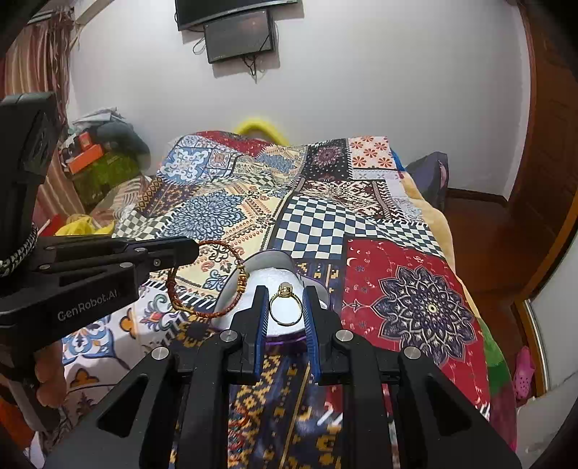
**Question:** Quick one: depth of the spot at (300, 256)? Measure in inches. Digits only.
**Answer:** 10.1

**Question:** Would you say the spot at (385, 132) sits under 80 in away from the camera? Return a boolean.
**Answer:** True

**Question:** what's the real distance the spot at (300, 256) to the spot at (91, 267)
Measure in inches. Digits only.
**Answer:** 8.3

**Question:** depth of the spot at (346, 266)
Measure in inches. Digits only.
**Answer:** 9.1

